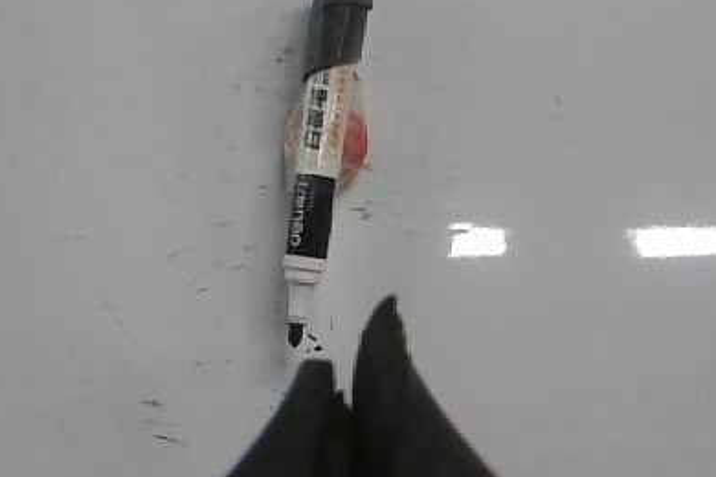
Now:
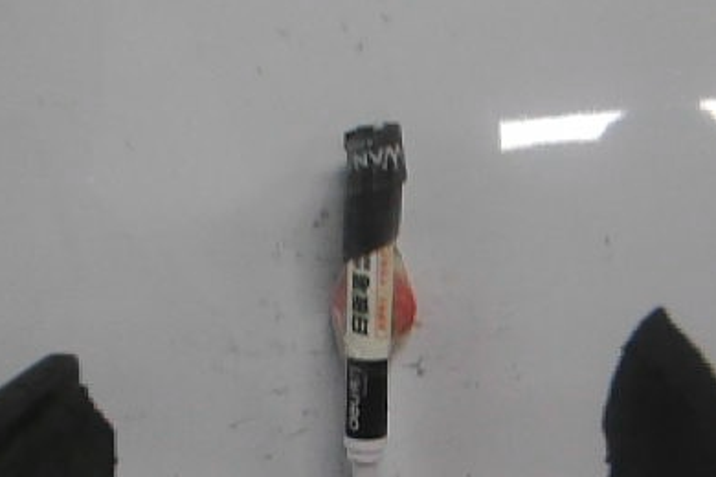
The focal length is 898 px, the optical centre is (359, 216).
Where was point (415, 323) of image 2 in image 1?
[366, 166]
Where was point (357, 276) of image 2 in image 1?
[315, 90]
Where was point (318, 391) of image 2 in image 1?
[262, 227]
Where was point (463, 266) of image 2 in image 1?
[421, 115]
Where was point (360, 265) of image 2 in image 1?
[319, 79]
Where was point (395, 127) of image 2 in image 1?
out of view
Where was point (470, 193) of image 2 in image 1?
[435, 45]
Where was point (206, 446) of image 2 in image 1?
[139, 273]
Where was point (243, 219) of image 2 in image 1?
[205, 50]
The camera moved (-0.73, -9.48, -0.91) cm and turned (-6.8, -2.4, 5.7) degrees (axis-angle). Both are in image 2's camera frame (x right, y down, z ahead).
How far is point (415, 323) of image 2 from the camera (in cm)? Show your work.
In image 1: (366, 166)
Lens distortion: small
With the camera's turn undone = (366, 166) rotated by (6.8, 2.4, -5.7) degrees = (394, 56)
Shift in y = 56 - 323 = -267 px
Pixels from centre = 56 - 216 = -160 px
Depth = (focal length * move down - pixels from centre * move ahead) / shift = (898 * (-9.48) - (-160) * (-0.91)) / (-267) = (-8513.04 - 145.6) / (-267) = -8658.64 / (-267) = 32.4 cm
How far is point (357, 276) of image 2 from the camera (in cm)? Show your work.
In image 1: (315, 90)
Lens distortion: small
With the camera's turn undone = (315, 90) rotated by (6.8, 2.4, -5.7) degrees = (334, -17)
Shift in y = -17 - 276 = -293 px
Pixels from centre = -17 - 216 = -233 px
Depth = (focal length * move down - pixels from centre * move ahead) / shift = (898 * (-9.48) - (-233) * (-0.91)) / (-293) = (-8513.04 - 212.03) / (-293) = -8725.07 / (-293) = 29.8 cm
